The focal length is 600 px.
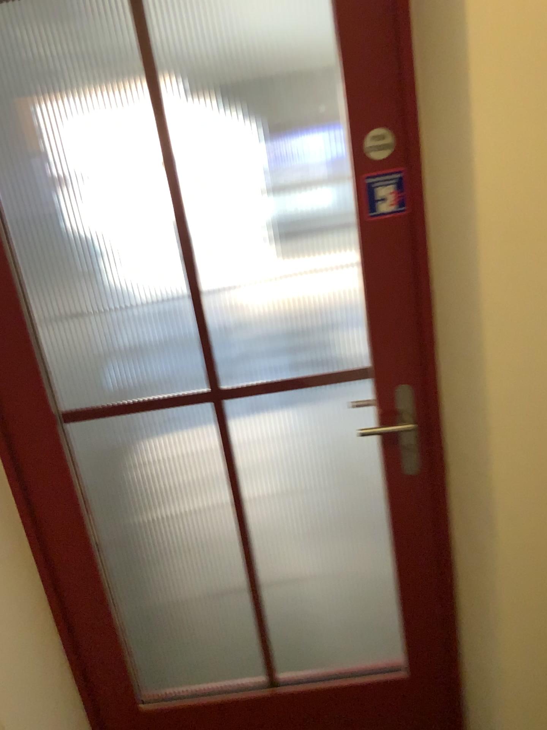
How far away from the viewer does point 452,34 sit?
35.7 inches

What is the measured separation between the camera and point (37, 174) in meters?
1.29

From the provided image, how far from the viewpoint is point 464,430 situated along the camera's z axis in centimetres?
115

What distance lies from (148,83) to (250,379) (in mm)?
682

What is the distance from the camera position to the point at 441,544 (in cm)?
150

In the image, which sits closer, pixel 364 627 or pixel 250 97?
pixel 250 97

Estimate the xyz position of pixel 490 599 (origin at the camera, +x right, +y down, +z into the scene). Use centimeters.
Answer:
(43, 47, 119)

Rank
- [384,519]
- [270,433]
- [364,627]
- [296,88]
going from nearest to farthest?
[296,88] < [364,627] < [384,519] < [270,433]

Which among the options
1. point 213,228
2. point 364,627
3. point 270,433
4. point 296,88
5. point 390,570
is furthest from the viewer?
point 270,433

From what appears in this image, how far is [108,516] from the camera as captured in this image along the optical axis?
2.68 meters

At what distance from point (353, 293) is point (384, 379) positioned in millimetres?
208

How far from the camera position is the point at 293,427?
3.13 metres

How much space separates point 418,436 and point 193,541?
64.1 inches

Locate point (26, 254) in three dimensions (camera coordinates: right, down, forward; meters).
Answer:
(-0.55, -0.24, 1.33)

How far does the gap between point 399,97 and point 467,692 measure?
4.64ft

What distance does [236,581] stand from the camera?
2.51 metres

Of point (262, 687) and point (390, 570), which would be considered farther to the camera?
point (390, 570)

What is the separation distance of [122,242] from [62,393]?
0.39 metres

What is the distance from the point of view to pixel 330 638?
214cm

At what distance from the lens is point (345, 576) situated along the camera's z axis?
2422mm

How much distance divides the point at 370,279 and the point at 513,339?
39 cm

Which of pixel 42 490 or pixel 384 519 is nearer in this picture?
pixel 42 490

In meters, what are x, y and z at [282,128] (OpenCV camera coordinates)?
(0.02, -0.49, 1.26)
